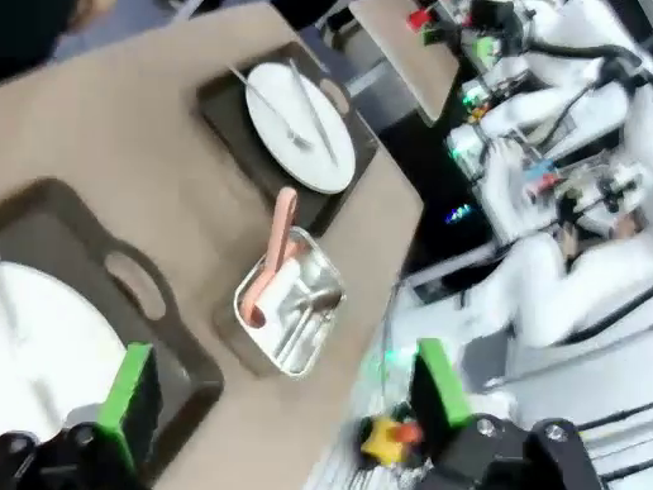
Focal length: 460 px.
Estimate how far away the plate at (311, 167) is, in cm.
81.3
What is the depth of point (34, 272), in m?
0.372
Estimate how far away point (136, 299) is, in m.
0.456
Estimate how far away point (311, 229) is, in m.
0.708
